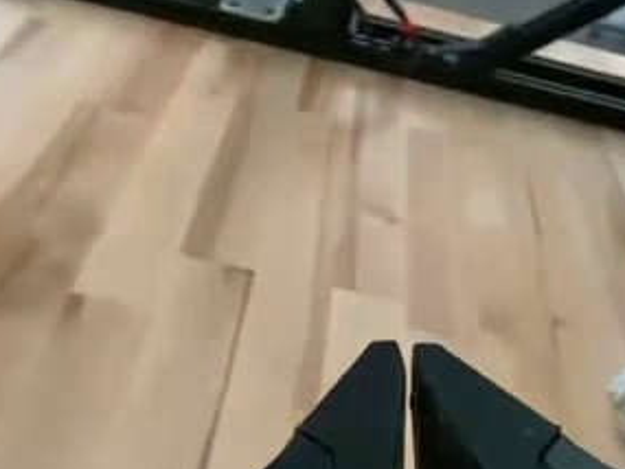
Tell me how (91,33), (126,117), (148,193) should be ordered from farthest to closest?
(91,33)
(126,117)
(148,193)

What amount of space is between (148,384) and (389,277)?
0.513 feet

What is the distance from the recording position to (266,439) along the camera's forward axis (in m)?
0.318

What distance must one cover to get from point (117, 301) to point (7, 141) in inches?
5.91

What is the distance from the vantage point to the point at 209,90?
53.7cm

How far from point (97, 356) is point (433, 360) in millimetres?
268

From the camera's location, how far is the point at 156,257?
1.289ft

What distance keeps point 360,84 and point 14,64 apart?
0.863 ft

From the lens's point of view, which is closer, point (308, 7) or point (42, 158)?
point (42, 158)

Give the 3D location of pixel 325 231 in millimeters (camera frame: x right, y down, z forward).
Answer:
(8, -2, 438)

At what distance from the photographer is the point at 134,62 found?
0.545 metres

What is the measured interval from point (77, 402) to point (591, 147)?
46.2 centimetres

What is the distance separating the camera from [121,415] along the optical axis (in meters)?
0.313

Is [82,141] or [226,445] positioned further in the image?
[82,141]

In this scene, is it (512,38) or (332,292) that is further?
(512,38)

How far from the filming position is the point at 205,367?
34.2 cm

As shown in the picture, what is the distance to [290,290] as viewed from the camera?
15.50 inches

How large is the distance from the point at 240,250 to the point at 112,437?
0.137 meters

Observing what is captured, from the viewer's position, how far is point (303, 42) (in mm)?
611

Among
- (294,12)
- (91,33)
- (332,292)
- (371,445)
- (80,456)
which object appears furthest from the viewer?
(294,12)

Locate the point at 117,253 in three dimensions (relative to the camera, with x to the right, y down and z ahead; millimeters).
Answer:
(-105, 10, 388)

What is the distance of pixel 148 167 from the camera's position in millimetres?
452

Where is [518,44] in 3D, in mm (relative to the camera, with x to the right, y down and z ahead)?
(175, -161, 599)
